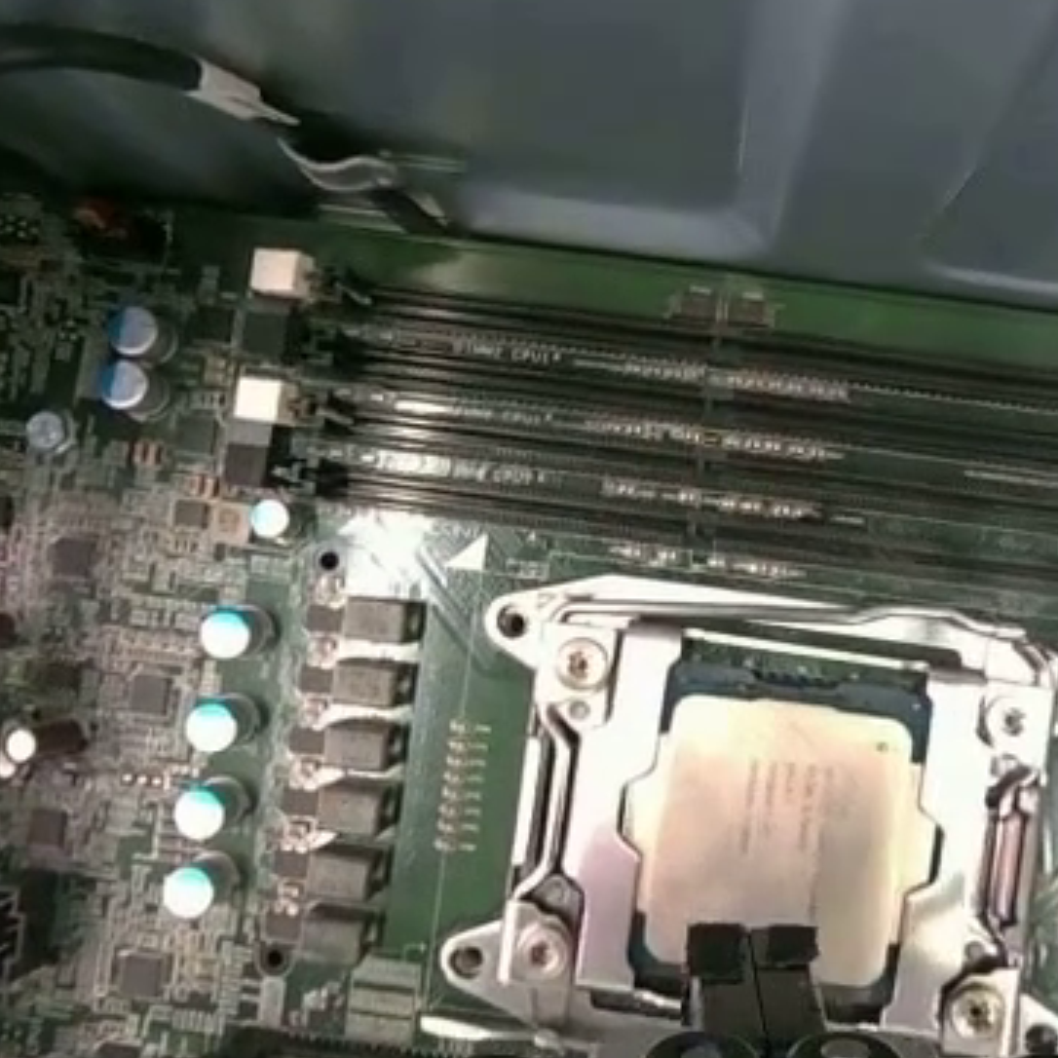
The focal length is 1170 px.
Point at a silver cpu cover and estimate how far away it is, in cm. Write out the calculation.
Location: (860, 811)
Endpoints: (522, 805), (1037, 854)
Apparent size = sqrt((1037 - 522)**2 + (854 - 805)**2) = 517 px
True size ~ 8.3 cm
Depth = focal length * true size / apparent size = 1170 * 8.3 / 517 = 18.8 cm
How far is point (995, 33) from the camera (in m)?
0.110
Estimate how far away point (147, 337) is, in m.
0.187
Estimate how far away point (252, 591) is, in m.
0.193
